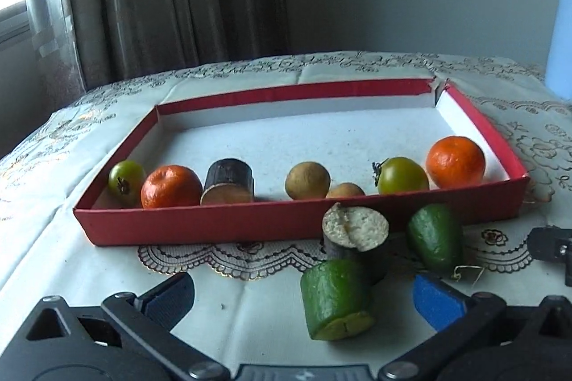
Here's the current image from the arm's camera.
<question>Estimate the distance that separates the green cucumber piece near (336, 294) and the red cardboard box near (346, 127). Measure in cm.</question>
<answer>21.5 centimetres</answer>
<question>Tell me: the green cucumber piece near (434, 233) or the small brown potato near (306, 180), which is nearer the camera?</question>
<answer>the green cucumber piece</answer>
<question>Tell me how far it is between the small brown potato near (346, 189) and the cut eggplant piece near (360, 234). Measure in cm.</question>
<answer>4.4 centimetres</answer>
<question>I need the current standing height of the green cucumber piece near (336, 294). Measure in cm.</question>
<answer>2.9 centimetres</answer>
